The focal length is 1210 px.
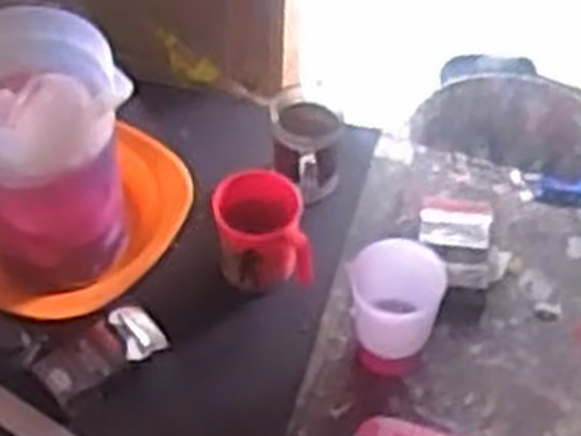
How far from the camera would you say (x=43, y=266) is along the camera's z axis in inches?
42.95

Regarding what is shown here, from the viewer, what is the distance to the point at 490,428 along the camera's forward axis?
102.0 centimetres

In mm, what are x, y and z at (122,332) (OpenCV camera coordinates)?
(-143, 97, 1038)

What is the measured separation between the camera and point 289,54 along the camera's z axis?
1267 millimetres

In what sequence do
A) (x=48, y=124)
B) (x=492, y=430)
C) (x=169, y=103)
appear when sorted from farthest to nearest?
1. (x=169, y=103)
2. (x=492, y=430)
3. (x=48, y=124)

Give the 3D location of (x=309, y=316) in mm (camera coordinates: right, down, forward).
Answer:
(17, 87, 1070)

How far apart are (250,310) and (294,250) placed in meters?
0.073

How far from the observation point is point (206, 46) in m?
1.282

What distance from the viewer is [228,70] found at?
1292 mm

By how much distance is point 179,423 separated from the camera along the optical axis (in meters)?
1.030

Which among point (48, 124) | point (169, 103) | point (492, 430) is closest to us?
point (48, 124)

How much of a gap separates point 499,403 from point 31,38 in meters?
0.500

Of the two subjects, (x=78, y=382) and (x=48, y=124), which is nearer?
(x=48, y=124)

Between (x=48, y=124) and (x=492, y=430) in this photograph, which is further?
(x=492, y=430)

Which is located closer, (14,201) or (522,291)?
(14,201)

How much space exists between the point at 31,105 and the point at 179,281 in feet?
0.734

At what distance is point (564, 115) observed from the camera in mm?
1807

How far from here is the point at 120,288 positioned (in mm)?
1084

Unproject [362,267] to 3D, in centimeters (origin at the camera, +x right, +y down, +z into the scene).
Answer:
(6.0, 4.2, 101.0)

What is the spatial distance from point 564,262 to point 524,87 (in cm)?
70.0

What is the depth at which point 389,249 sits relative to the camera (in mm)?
1014

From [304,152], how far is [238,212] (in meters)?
0.086

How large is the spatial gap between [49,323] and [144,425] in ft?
0.397
